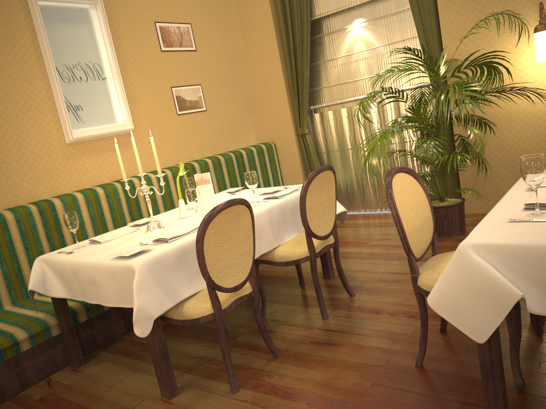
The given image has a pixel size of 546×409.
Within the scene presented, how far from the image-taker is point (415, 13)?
4563mm

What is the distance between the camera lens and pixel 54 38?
4006 millimetres

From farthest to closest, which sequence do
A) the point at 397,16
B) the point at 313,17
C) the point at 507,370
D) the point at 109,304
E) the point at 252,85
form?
the point at 252,85 → the point at 313,17 → the point at 397,16 → the point at 109,304 → the point at 507,370

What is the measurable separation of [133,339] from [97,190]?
1370mm

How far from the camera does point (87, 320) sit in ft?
10.5

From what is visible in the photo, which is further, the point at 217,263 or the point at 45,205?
the point at 45,205

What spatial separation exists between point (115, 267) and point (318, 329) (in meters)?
1.26

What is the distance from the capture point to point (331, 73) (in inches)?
216

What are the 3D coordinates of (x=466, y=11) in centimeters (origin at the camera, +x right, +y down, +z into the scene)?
(175, -175, 428)

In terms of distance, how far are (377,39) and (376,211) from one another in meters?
1.92

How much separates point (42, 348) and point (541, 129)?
428 cm

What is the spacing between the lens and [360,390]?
7.21 ft

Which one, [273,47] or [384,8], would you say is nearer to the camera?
[384,8]

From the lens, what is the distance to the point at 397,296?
314cm

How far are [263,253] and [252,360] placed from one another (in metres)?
0.65

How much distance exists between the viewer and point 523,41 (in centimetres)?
407

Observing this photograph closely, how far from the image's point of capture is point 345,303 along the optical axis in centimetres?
318

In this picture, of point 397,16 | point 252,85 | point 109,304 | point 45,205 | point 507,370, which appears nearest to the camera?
point 507,370

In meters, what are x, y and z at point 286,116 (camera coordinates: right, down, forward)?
(0.17, -1.07, 5.74)

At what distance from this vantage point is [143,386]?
262cm

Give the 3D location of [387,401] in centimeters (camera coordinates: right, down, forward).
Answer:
(50, 87, 208)

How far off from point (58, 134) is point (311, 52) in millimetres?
3027

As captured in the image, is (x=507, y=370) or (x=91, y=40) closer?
(x=507, y=370)
